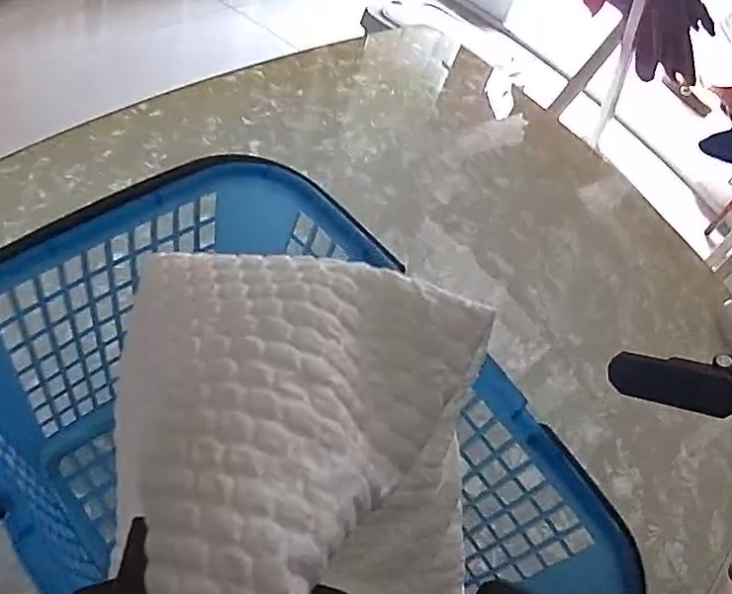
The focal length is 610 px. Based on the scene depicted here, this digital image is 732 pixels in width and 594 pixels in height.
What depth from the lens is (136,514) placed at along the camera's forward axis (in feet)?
0.302

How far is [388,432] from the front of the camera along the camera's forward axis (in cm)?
10.8

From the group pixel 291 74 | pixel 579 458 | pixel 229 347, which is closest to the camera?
pixel 229 347

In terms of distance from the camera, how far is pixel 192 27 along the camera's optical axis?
4.650 feet

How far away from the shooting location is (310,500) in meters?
0.091

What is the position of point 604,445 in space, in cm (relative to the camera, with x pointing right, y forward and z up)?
(18.3, 42.0, -10.2)

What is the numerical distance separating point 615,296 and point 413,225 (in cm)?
20.2

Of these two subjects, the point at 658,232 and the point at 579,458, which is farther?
the point at 658,232

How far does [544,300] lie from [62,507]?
0.386 metres

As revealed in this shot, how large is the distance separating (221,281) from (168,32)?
4.917 feet

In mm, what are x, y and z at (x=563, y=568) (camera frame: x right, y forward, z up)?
(92, 236, -112)

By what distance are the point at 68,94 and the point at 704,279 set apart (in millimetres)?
1206

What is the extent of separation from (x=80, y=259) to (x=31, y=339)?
0.142 feet

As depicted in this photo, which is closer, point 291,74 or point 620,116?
point 291,74

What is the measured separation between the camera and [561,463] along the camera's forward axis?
228 mm

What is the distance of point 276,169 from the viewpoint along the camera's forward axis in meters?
0.276

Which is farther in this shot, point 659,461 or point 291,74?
point 291,74

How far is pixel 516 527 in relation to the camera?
10.01 inches

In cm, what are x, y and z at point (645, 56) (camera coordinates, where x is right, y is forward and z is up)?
(48.5, 87.8, 40.0)

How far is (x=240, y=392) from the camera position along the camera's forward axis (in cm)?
9.9

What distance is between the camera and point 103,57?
1.249 metres

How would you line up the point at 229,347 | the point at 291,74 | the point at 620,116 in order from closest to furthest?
the point at 229,347 < the point at 291,74 < the point at 620,116

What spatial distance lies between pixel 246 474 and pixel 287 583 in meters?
0.018
